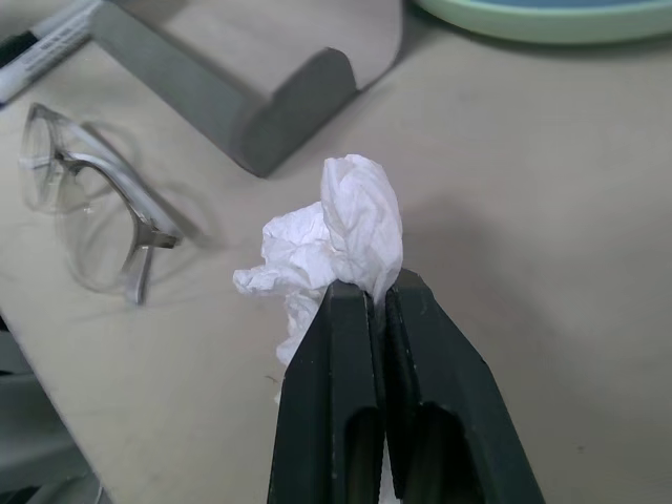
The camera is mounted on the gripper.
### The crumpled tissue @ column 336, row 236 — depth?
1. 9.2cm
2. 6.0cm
1

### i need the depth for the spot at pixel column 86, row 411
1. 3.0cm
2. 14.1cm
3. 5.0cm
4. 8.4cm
2

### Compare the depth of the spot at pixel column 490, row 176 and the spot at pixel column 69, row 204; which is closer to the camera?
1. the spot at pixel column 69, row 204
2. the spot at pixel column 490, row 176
2

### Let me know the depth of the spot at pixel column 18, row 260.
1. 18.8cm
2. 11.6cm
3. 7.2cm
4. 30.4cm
1

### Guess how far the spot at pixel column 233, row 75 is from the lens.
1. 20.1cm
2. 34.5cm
1

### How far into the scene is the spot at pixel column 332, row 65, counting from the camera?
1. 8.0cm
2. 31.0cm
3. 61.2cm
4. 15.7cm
4

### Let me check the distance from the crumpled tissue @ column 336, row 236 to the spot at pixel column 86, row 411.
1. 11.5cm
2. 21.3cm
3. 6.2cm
1

